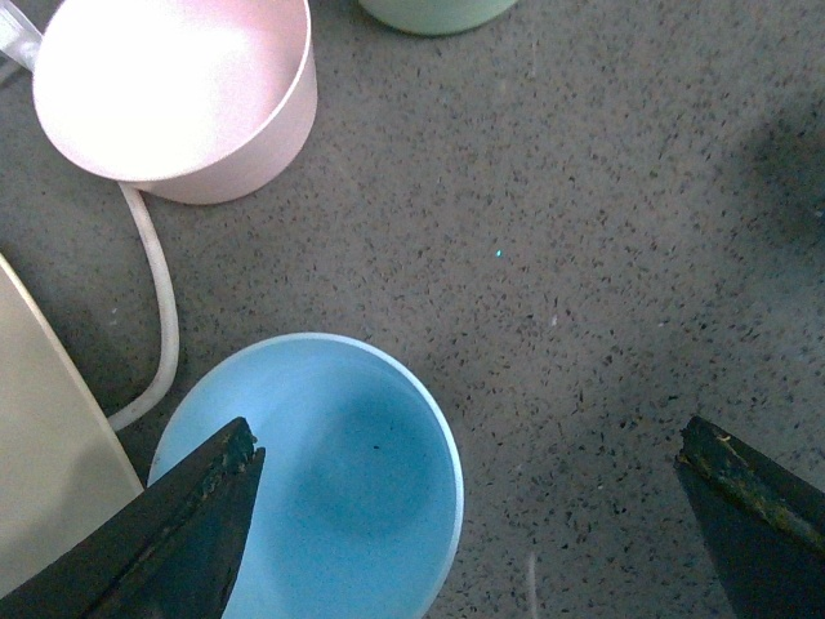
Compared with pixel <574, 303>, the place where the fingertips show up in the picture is lower.
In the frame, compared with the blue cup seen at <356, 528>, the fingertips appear higher.
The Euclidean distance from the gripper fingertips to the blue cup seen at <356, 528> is 11.3 cm.
